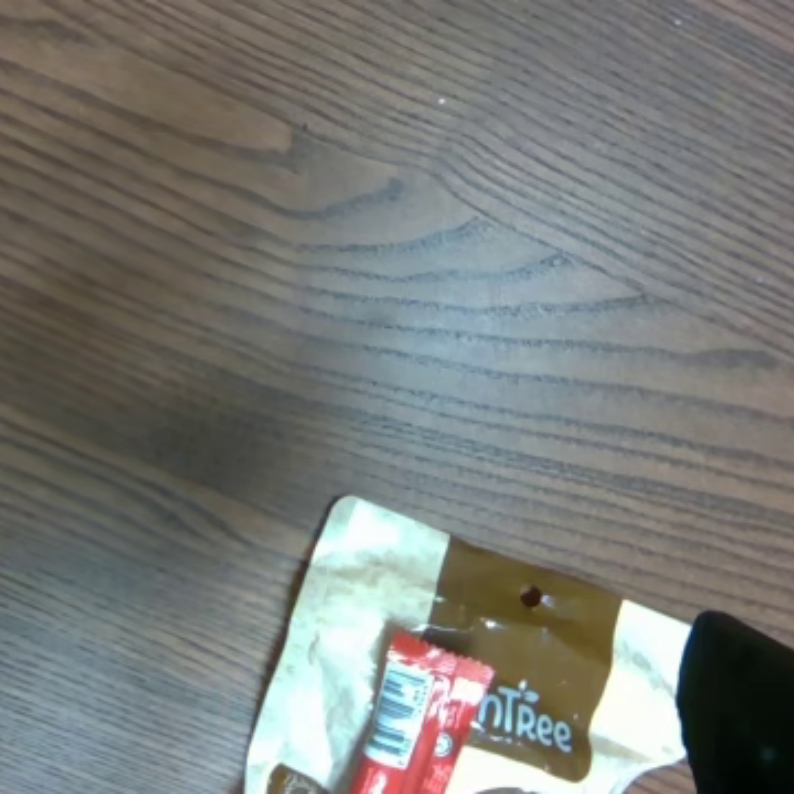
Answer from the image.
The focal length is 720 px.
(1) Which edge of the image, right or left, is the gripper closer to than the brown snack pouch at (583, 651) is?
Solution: left
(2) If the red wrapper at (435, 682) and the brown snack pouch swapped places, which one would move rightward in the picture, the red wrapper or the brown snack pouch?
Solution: the red wrapper
